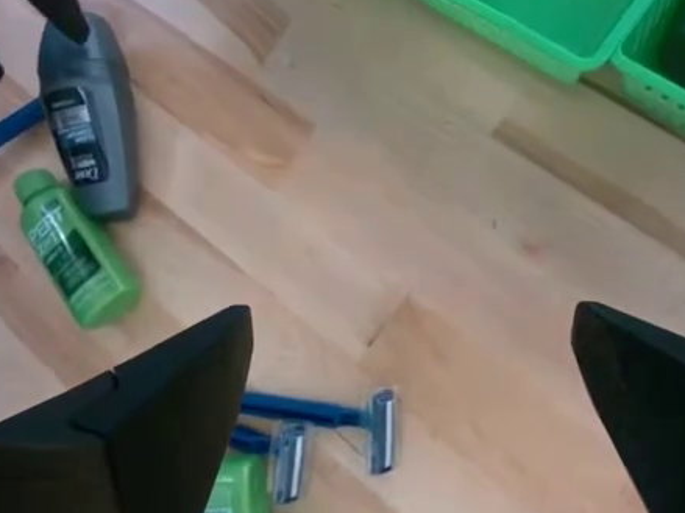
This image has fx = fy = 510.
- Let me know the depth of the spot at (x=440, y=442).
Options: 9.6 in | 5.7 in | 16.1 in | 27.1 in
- 9.6 in
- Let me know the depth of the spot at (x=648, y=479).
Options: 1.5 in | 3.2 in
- 3.2 in
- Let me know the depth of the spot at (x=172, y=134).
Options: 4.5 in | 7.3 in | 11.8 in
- 11.8 in
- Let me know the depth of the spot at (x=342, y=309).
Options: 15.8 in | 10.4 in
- 10.4 in
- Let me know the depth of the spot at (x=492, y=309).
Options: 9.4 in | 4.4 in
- 9.4 in
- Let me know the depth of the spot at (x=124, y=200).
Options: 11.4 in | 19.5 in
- 11.4 in
